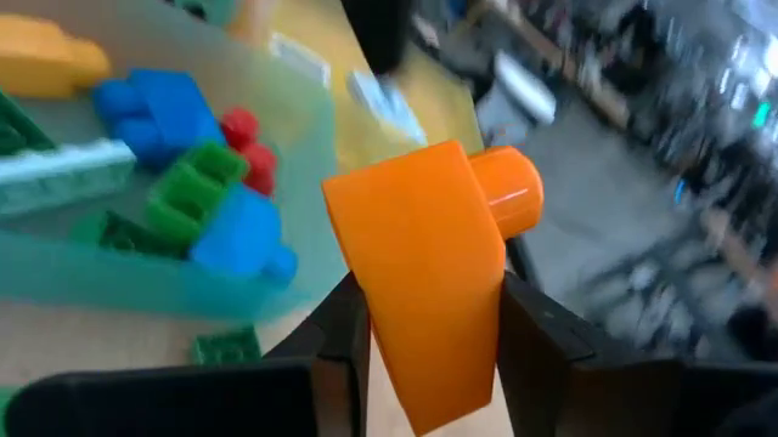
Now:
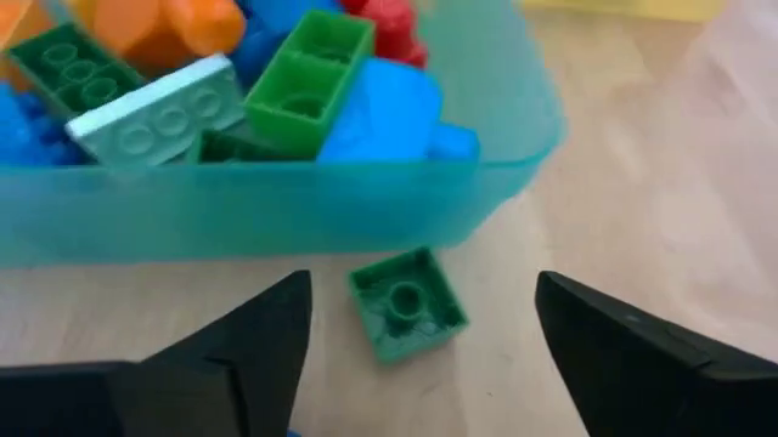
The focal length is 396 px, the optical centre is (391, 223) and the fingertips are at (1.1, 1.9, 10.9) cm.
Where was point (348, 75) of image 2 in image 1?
[223, 194]
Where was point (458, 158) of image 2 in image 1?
[283, 270]
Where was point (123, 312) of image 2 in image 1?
out of view
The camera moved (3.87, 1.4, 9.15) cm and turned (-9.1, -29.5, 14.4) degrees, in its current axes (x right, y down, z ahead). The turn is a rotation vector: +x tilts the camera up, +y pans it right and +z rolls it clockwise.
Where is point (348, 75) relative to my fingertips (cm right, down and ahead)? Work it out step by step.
Same point in image 1: (223, 194)
Lens distortion: small
Corrected for the turn = (223, 194) rotated by (9.1, 29.5, -14.4) degrees = (424, 149)
Disparity in x = 424 - 348 = 76 px
Pixels from centre = 424 - 391 = 33 px
Depth = (focal length * move right - pixels from centre * move ahead) / disparity = (396 * 3.87 - 33 * 9.15) / 76 = (1532.52 - 301.95) / 76 = 1230.57 / 76 = 16.2 cm
Right of the camera = (x - centre x) * depth / focal length = (348 - 391) * 16.2 / 396 = -1.8 cm
Down from the camera = (y - centre y) * depth / focal length = (75 - 223) * 16.2 / 396 = -6.1 cm
From the fingertips = (right, down, depth) - fingertips = (-1.8, -6.1, 16.2) - (1.1, 1.9, 10.9) = (-2.9, -8.0, 5.3) cm
Between the fingers? no
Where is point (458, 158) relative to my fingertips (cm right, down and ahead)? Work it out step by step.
Same point in image 1: (283, 270)
Lens distortion: small
Corrected for the turn = (283, 270) rotated by (9.1, 29.5, -14.4) degrees = (497, 205)
Disparity in y = 205 - 158 = 47 px
Pixels from centre = 205 - 223 = -18 px
Depth = (focal length * move down - pixels from centre * move ahead) / disparity = (396 * 1.4 - (-18) * 9.15) / 47 = (554.4 - (-164.7)) / 47 = 719.1 / 47 = 15.3 cm
Right of the camera = (x - centre x) * depth / focal length = (458 - 391) * 15.3 / 396 = 2.6 cm
Down from the camera = (y - centre y) * depth / focal length = (158 - 223) * 15.3 / 396 = -2.5 cm
From the fingertips = (right, down, depth) - fingertips = (2.6, -2.5, 15.3) - (1.1, 1.9, 10.9) = (1.5, -4.4, 4.4) cm
Between the fingers? no
